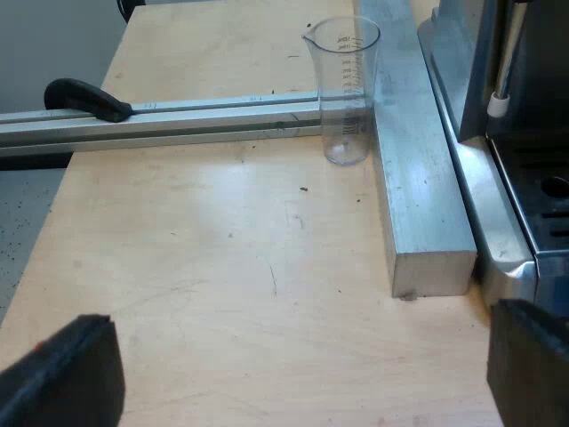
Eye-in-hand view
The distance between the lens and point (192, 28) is 0.670 m.
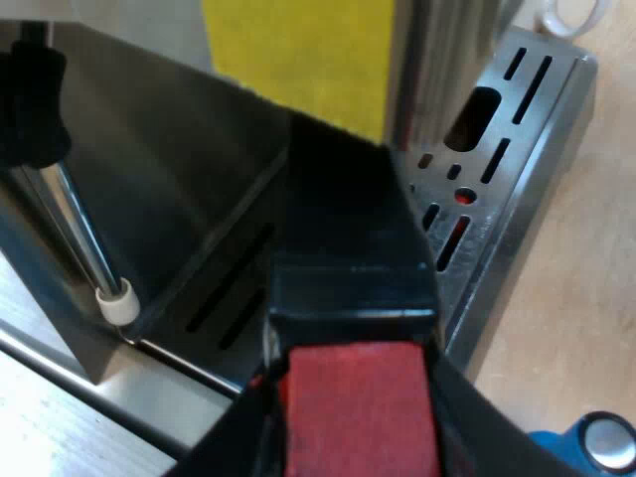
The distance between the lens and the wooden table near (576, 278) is 0.343 m.
